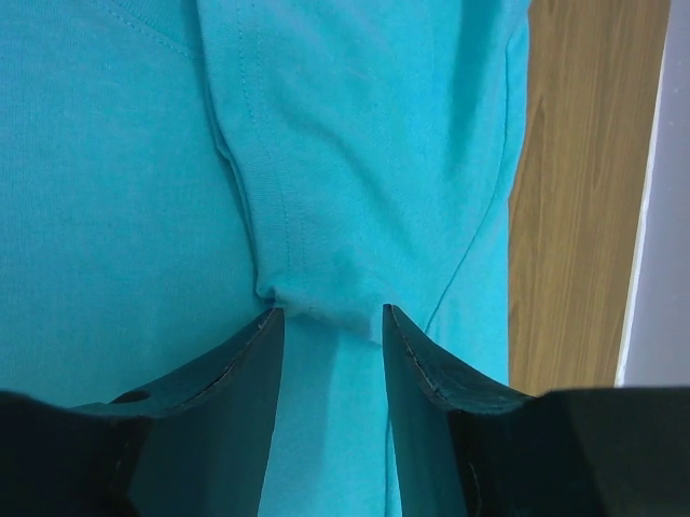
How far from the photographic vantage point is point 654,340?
13.20 inches

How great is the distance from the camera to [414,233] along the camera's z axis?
0.624 feet

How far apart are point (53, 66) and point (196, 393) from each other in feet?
0.35

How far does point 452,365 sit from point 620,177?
296mm

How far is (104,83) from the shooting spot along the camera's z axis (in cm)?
12.6

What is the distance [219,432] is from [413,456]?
0.115 feet

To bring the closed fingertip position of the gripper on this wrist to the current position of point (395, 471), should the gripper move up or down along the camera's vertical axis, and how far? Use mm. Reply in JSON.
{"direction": "down", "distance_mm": 80}

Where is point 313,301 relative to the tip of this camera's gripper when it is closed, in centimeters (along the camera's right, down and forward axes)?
(-0.8, -0.4, 1.3)

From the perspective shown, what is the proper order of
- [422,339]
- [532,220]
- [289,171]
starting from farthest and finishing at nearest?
[532,220], [289,171], [422,339]

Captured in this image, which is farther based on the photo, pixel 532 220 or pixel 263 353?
pixel 532 220

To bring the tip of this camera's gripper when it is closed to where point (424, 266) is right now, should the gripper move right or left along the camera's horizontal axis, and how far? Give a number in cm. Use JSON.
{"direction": "right", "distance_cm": 4.0}

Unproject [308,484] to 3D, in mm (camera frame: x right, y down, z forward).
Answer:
(-16, 93, 176)

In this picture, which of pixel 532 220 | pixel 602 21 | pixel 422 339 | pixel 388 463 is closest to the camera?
pixel 422 339

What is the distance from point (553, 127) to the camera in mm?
260

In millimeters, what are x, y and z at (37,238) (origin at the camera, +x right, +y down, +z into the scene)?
(-88, -7, 119)

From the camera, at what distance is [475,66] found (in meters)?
0.20

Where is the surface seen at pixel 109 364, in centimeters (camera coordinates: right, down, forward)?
(-7.4, 3.2, 13.2)

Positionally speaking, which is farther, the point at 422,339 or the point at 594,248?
the point at 594,248

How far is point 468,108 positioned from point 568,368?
19.6 centimetres

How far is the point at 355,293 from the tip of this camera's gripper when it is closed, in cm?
2.5

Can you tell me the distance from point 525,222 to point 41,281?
0.767ft

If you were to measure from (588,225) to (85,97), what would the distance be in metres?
0.29

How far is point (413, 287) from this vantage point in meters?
0.19

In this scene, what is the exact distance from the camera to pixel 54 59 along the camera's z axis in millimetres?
119

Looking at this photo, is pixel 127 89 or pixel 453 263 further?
pixel 453 263

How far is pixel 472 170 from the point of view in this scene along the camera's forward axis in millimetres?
201

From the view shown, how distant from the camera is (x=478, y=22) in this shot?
0.19m
